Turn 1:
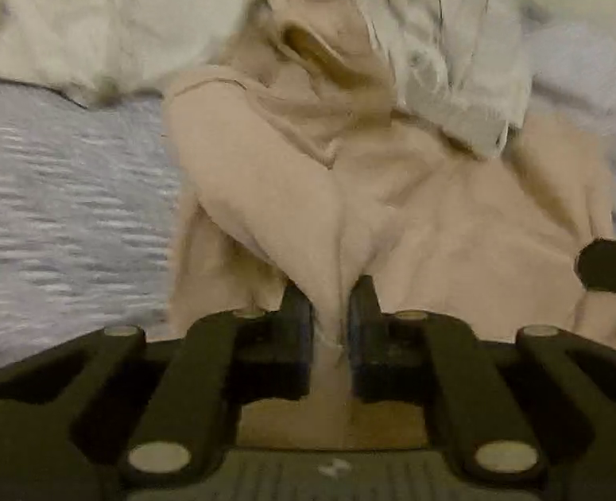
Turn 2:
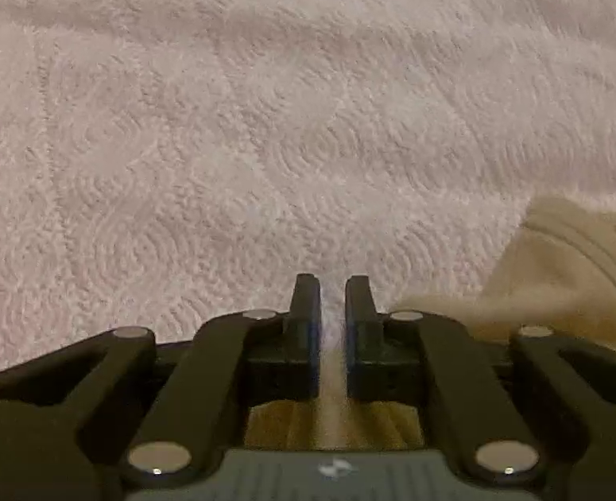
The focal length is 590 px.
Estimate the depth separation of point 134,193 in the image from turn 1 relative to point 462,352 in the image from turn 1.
19.7 cm

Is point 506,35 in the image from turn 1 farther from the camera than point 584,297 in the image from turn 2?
yes

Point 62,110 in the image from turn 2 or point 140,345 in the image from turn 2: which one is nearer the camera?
point 140,345 in the image from turn 2

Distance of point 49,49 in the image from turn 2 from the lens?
21.7 cm

